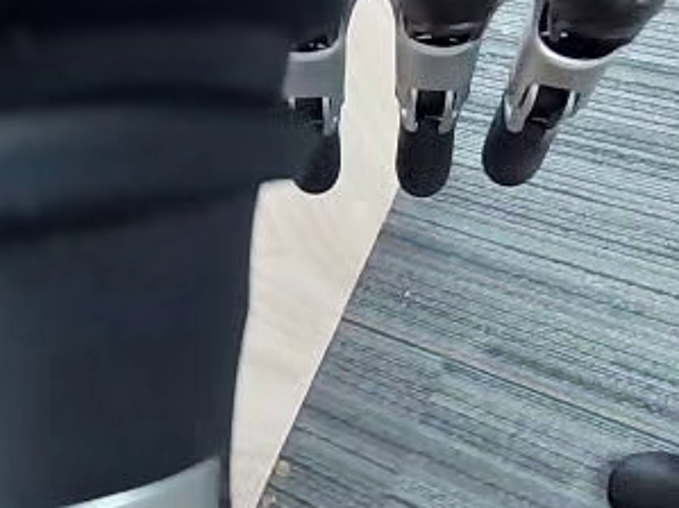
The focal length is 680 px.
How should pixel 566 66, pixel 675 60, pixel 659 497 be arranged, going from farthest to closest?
pixel 675 60, pixel 659 497, pixel 566 66

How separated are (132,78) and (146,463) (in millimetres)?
30

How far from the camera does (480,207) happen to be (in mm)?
655

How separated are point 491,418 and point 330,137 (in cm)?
48.3

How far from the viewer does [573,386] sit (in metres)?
0.574

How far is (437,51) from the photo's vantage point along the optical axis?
0.489 feet

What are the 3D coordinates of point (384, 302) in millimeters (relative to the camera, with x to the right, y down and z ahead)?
(43, 48, 653)

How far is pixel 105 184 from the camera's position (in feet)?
0.152

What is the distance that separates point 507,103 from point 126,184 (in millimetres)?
147

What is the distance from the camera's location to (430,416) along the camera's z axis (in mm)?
603

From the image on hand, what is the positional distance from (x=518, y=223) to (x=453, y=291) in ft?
0.282

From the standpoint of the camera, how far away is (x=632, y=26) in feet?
0.386

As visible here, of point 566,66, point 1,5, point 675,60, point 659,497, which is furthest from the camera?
point 675,60

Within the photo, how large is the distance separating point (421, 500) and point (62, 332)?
57.9 centimetres

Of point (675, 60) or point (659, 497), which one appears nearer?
point (659, 497)

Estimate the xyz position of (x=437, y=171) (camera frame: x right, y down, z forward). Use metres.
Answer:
(0.028, -0.023, 0.203)

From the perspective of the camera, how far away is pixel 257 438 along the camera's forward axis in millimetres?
599

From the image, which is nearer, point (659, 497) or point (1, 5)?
point (1, 5)

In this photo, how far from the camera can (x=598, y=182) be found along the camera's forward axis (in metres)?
0.628

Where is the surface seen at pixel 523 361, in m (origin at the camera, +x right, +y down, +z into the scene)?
(0.161, 0.096, 0.594)

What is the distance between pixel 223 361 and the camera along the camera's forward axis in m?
0.060

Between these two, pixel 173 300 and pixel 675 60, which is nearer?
pixel 173 300

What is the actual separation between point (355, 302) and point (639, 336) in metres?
0.253
